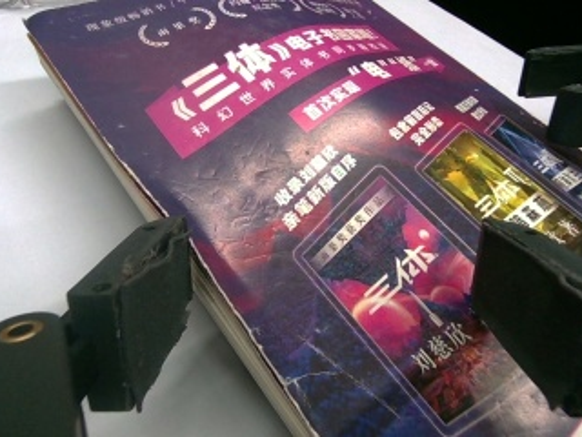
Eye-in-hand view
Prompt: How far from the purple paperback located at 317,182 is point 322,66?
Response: 3.0 inches.

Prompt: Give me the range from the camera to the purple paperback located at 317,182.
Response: 6.4 inches.

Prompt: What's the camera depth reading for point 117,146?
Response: 6.4 inches.

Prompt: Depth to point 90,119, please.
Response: 6.7 inches.

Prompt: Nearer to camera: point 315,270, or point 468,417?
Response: Point 468,417.

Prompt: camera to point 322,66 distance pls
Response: 8.0 inches.

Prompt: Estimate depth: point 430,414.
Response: 3.9 inches.

